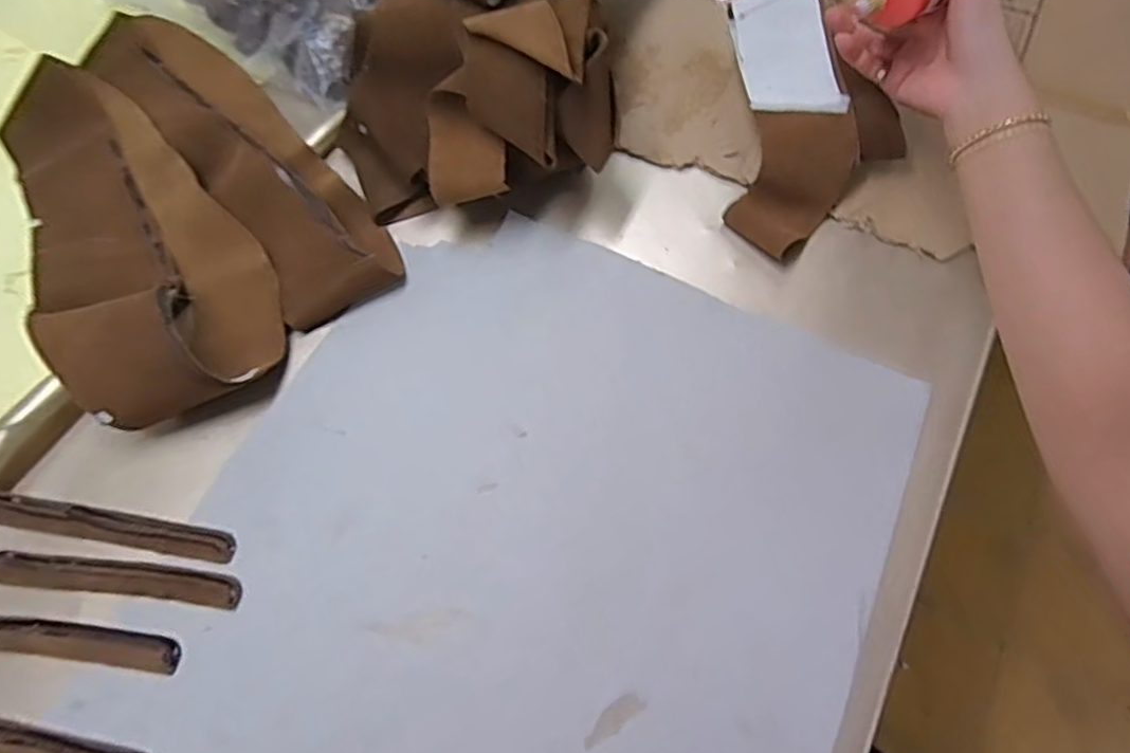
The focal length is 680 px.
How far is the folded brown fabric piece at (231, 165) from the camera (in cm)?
53.0
